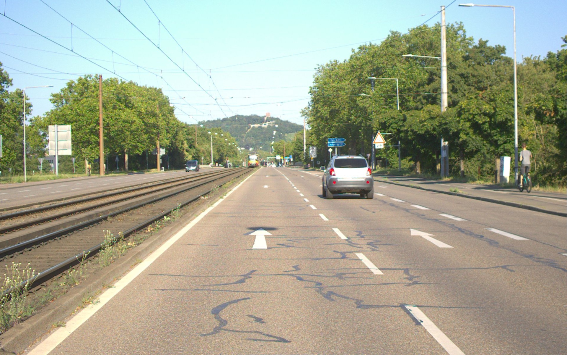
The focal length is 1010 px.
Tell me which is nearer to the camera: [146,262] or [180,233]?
[146,262]

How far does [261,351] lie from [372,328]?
146cm

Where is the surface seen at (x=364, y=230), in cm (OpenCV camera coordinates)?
(173, 116, 2113)

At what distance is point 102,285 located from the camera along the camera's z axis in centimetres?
1129

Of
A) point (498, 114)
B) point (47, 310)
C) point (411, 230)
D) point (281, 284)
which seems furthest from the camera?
point (498, 114)

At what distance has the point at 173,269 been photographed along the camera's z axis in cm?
1382

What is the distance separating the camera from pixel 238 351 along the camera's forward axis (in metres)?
8.01

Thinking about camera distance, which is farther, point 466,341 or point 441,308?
point 441,308

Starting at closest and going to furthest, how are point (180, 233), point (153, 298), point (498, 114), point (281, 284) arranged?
point (153, 298)
point (281, 284)
point (180, 233)
point (498, 114)

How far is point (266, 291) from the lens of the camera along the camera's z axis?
1154 cm

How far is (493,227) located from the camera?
21961 millimetres

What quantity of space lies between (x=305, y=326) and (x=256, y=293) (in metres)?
2.28

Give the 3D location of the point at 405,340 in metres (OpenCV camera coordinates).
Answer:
(1.04, 1.39, 8.52)

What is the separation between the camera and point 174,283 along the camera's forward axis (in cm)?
1225

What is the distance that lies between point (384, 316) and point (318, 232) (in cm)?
1093

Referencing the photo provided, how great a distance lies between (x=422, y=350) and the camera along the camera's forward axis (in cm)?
808

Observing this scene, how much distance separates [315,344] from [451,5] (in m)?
61.4

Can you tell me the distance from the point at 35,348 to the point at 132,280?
4.55m

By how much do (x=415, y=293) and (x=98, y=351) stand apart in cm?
461

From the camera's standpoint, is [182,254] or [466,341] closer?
[466,341]

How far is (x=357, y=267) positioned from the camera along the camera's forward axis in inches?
560

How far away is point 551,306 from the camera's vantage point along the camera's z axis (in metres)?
10.5

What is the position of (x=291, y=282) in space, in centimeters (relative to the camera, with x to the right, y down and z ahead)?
(12, 132, 1242)
